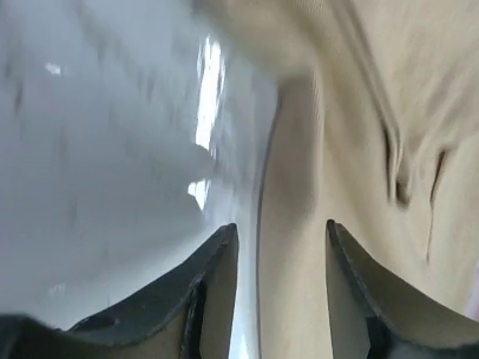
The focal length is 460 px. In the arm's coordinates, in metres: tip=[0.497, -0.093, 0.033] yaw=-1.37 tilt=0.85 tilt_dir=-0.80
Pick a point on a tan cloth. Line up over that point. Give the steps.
Tan cloth: pixel (399, 10)
Spot straight below the gripper: (240, 210)
Error right in the picture ≈ 0.076 m
Error up in the picture ≈ 0.060 m
Picture right, in the arm's axes = (cos(yaw), sin(yaw)) = (cos(-1.37), sin(-1.37)) = (0.199, -0.980)
Picture up, in the arm's axes = (-sin(yaw), cos(yaw)) = (0.980, 0.199)
Move = error right · picture right + error up · picture up = 0.076 · (0.199, -0.980) + 0.060 · (0.980, 0.199) = (0.074, -0.063) m
Goal = tip + move = (0.497, -0.093) + (0.074, -0.063) = (0.571, -0.156) m
Distance to move = √(0.074² + (-0.063)²) = 0.097 m
Already lined up (within 0.02 m)? 0.097 ≥ 0.02, so no
